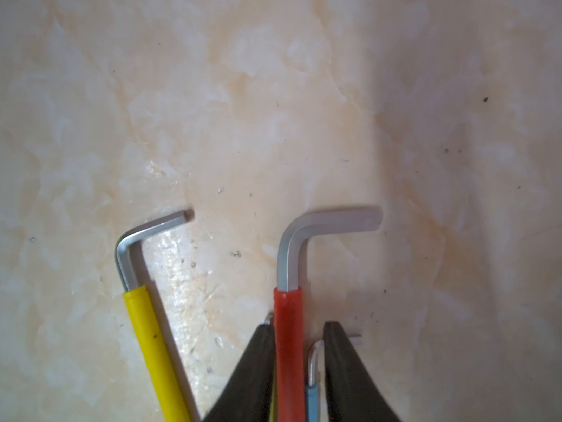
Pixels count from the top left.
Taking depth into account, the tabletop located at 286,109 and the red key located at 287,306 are 90 mm apart.
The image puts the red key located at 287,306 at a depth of 108 mm.
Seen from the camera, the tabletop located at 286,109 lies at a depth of 121 mm.
